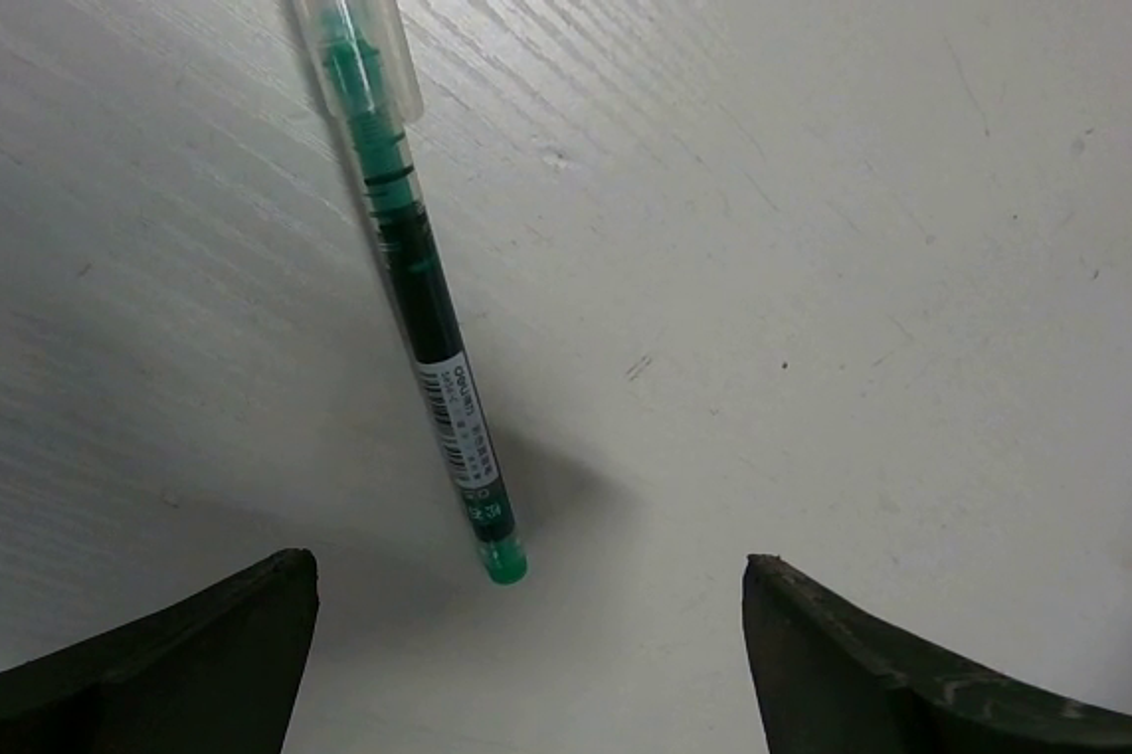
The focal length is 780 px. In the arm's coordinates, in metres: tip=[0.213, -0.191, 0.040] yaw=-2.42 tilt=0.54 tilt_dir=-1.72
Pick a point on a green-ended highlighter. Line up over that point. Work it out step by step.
Green-ended highlighter: pixel (355, 38)
Where the gripper would land: (487, 513)
Error right in the picture ~ -0.016 m
Error up in the picture ~ 0.089 m
Picture right, in the arm's axes = (cos(yaw), sin(yaw)) = (cos(-2.42), sin(-2.42)) = (-0.751, -0.661)
Picture up, in the arm's axes = (-sin(yaw), cos(yaw)) = (0.661, -0.751)
Move = error right * picture right + error up * picture up = -0.016 * (-0.751, -0.661) + 0.089 * (0.661, -0.751) = (0.071, -0.056) m
Target = tip + move = (0.213, -0.191) + (0.071, -0.056) = (0.284, -0.247) m
Length of the move = sqrt(0.071**2 + (-0.056)**2) = 0.090 m
Lined up to begin with (within 0.02 m)? 0.090 >= 0.02, so no
